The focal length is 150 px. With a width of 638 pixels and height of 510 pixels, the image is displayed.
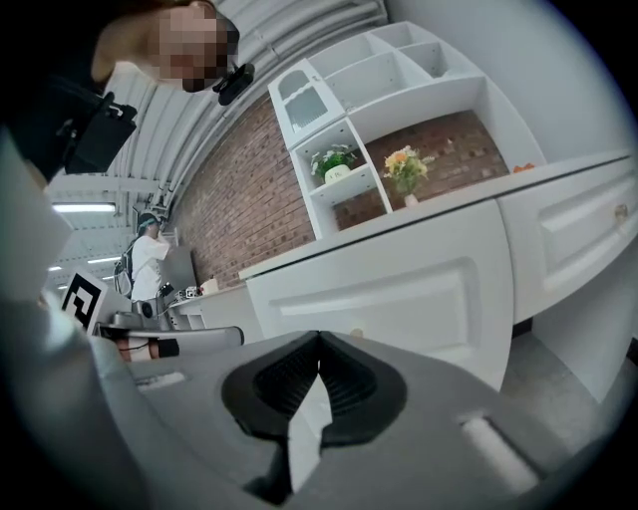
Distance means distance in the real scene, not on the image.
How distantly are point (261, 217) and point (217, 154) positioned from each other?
3.967 ft

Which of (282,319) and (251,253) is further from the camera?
(251,253)

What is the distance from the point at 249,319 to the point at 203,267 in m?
1.418

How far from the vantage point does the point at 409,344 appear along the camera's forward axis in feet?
0.489

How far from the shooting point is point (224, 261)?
1432 mm

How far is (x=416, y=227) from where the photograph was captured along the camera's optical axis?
131mm

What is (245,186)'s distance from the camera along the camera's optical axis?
118.5 cm

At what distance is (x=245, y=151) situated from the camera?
116.2 cm

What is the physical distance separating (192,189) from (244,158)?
1.320m

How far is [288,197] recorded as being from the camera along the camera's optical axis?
1.000 m

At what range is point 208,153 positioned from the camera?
1495 mm

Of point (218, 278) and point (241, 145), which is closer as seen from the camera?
point (241, 145)

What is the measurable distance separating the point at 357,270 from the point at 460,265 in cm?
10.7

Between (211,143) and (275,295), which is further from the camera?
(211,143)

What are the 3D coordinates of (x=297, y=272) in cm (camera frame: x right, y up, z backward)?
(-3.0, -2.0, -20.2)

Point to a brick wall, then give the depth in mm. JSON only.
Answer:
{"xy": [249, 199], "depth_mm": 1175}

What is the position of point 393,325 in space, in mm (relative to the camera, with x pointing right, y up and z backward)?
(84, -77, -155)

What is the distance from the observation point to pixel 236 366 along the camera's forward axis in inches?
2.12
